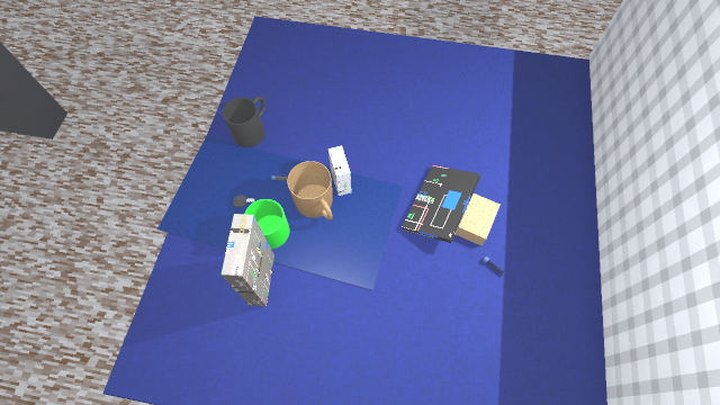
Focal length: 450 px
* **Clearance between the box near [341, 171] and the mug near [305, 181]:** 11 mm
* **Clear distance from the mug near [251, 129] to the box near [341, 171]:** 183 mm
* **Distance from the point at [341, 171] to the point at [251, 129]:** 240 mm
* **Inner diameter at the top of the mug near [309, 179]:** 85 mm
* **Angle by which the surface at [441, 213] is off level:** 22°
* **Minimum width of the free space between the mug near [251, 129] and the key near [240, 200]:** 126 mm
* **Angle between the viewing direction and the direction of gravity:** 26°
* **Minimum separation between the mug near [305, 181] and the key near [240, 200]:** 89 mm
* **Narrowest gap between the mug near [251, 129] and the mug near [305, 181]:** 159 mm
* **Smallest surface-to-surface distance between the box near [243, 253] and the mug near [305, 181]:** 103 mm
